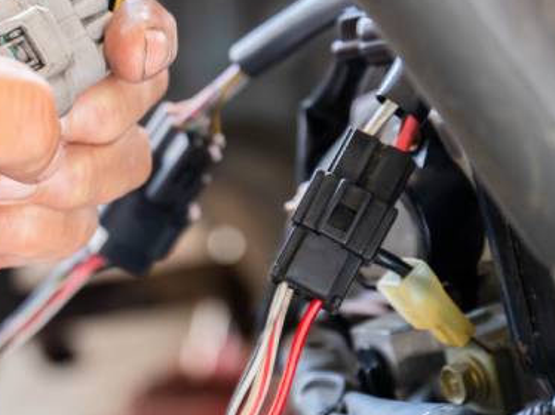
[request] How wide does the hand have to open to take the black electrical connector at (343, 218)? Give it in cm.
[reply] 2.2 cm.
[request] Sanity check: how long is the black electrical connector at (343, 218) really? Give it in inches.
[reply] 1.6 in.
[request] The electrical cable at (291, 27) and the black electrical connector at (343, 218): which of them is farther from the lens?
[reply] The electrical cable.
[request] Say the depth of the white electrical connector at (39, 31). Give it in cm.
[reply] 44.6 cm.
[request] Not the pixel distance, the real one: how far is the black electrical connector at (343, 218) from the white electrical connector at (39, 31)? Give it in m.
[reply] 0.090 m.
